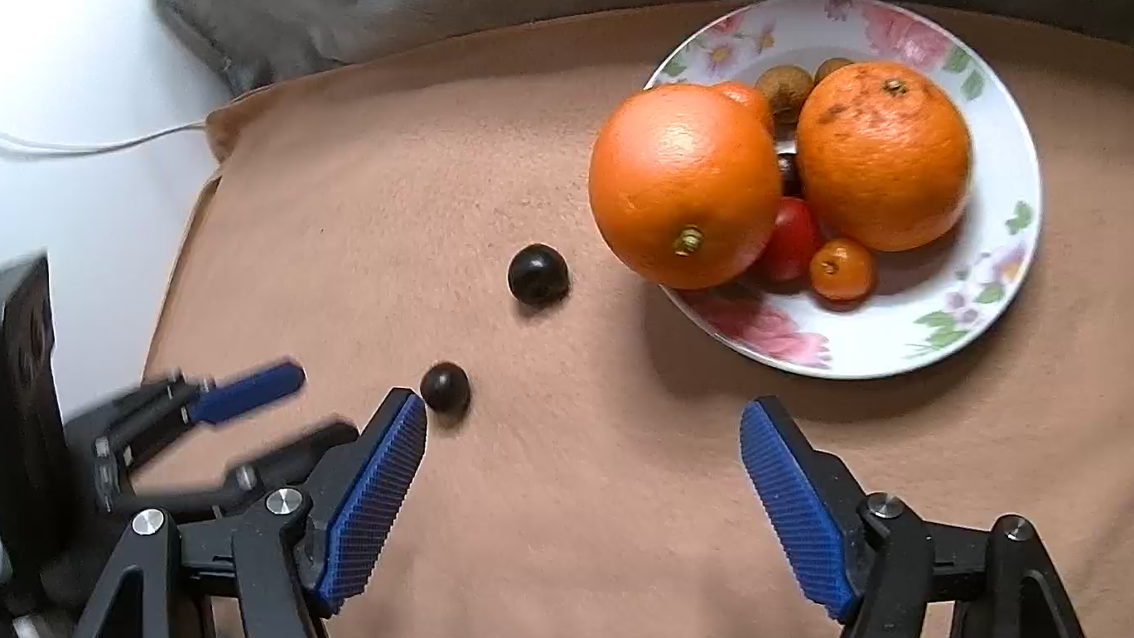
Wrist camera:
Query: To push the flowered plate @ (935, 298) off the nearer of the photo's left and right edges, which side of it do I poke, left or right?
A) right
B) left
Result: B
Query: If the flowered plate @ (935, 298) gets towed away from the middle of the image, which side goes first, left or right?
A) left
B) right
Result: B
